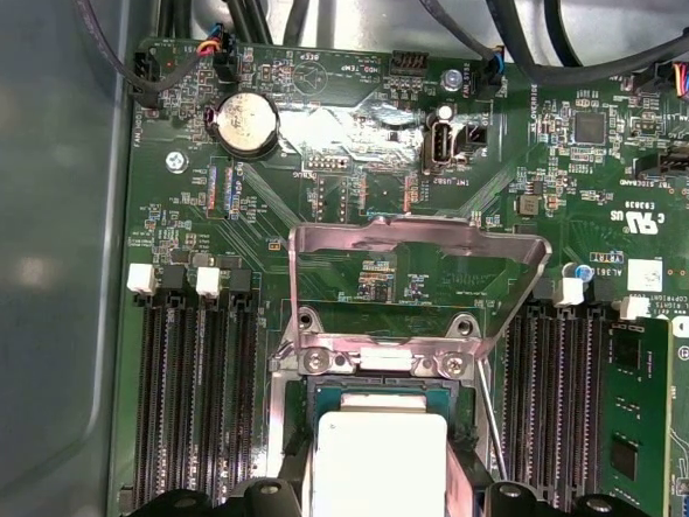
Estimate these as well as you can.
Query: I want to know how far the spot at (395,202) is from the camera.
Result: ~6 inches.
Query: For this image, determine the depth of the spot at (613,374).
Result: ~6 inches.
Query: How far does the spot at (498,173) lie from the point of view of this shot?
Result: ~7 inches.
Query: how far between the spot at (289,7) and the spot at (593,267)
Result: ~6 inches.
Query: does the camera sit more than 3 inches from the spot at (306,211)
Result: Yes.
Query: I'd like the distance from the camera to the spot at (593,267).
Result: ~7 inches.
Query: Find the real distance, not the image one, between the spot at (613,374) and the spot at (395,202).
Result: ~4 inches.
